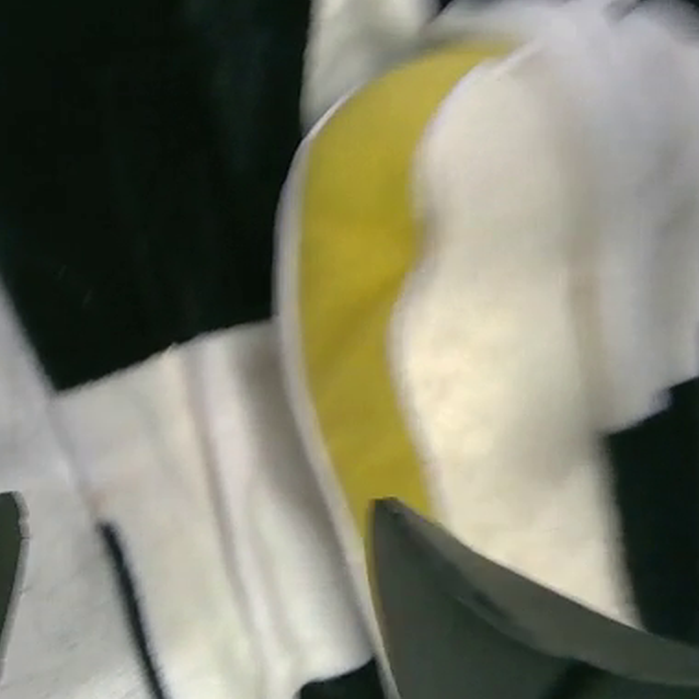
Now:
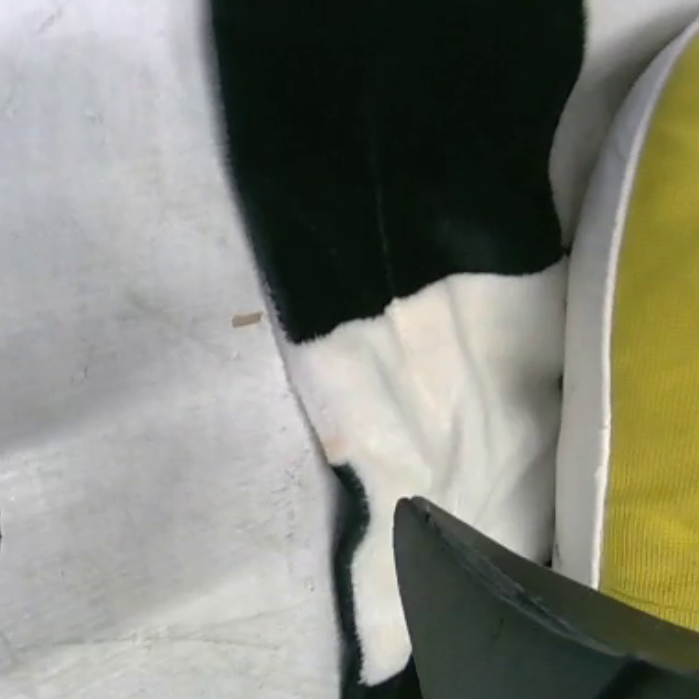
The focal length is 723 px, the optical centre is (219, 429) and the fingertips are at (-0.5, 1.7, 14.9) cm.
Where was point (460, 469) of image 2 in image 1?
[238, 526]
